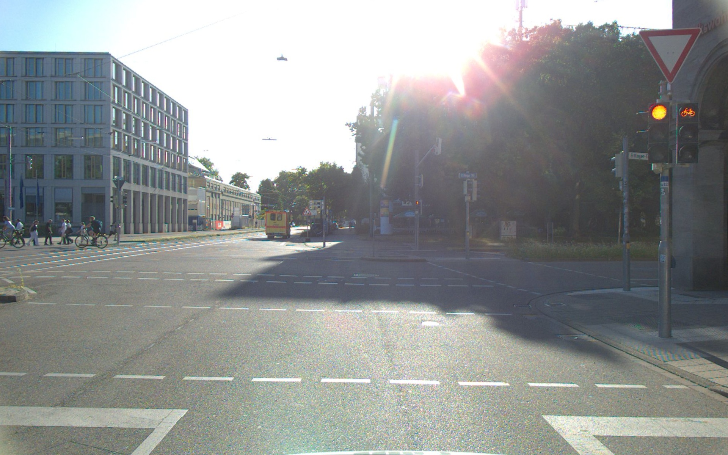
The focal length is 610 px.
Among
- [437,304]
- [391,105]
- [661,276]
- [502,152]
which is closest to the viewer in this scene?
[437,304]

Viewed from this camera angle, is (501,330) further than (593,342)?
Yes

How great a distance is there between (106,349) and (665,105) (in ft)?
26.1

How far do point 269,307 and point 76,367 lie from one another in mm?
5048

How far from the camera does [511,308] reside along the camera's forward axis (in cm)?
1212

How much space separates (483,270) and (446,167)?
24.5 metres

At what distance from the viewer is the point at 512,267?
2183cm

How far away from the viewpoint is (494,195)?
43680 mm

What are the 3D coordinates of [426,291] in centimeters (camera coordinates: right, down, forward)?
(138, 156, 1496)

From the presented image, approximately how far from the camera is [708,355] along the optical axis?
7.46m

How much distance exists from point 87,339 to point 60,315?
241 cm

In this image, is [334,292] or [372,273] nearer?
[334,292]

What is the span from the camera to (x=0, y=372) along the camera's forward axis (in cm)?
627

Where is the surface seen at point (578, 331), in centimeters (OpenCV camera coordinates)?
(327, 160, 960)

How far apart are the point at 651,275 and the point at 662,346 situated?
37.9 feet

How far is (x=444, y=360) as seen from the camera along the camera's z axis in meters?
7.29

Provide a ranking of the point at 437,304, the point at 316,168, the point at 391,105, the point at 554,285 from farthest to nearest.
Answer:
the point at 316,168 > the point at 391,105 > the point at 554,285 > the point at 437,304

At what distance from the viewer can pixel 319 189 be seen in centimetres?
7765

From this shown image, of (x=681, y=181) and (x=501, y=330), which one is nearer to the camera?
(x=501, y=330)

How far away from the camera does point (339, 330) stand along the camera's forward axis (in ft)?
30.6

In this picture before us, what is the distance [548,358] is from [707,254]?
8.26 m

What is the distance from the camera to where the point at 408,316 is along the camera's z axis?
1071cm

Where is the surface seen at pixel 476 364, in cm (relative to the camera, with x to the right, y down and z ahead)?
(123, 155, 711)
